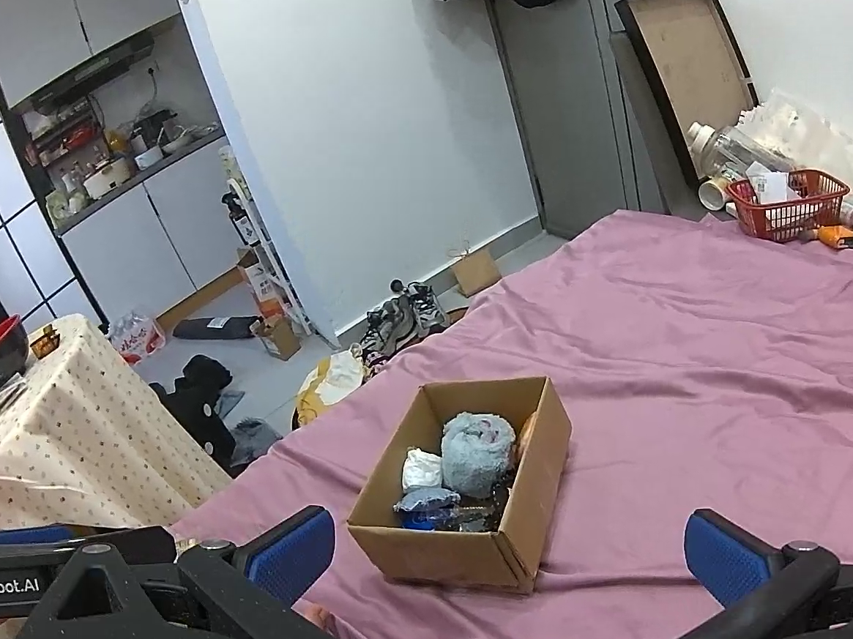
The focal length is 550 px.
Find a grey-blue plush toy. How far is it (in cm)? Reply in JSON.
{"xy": [477, 441], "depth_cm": 54.7}
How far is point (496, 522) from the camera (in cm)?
48.8
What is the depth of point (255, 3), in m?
1.08
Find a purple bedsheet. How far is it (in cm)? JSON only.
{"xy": [778, 388], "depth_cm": 53.2}
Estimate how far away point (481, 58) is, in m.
1.58
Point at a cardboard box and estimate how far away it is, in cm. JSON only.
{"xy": [274, 331], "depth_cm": 170.3}
